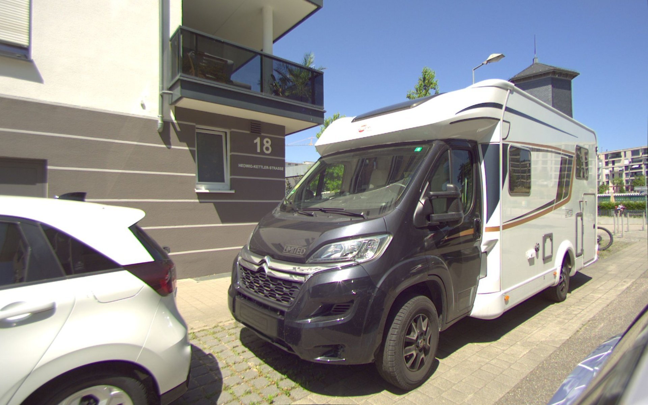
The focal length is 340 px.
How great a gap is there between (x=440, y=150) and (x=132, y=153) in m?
5.47

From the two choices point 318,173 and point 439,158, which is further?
point 318,173

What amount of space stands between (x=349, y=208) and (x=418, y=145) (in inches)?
37.2

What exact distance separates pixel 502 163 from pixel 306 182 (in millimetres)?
2150

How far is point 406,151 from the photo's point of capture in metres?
3.37

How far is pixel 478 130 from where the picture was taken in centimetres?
344

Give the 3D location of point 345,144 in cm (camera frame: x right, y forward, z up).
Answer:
(31, 400, 63)

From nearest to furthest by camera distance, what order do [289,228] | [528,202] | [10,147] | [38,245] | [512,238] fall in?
[38,245]
[289,228]
[512,238]
[528,202]
[10,147]

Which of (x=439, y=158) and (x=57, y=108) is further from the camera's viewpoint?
(x=57, y=108)

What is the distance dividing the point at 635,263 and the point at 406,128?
8611 mm

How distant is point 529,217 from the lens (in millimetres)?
4039

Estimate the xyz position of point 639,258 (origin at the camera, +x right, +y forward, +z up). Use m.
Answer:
(8.48, 8.90, -1.52)

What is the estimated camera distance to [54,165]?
542 cm

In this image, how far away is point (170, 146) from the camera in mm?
6569

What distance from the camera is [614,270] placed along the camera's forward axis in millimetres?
7212

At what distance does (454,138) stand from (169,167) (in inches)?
211

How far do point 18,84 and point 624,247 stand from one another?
15.8 m

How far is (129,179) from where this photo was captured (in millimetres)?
6094

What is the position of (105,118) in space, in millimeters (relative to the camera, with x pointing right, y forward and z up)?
(-3751, 5865, 1355)

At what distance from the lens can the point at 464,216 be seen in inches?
125

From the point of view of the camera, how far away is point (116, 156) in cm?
596

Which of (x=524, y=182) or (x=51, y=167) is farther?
(x=51, y=167)

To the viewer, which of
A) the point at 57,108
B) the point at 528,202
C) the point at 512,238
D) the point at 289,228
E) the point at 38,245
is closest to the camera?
the point at 38,245
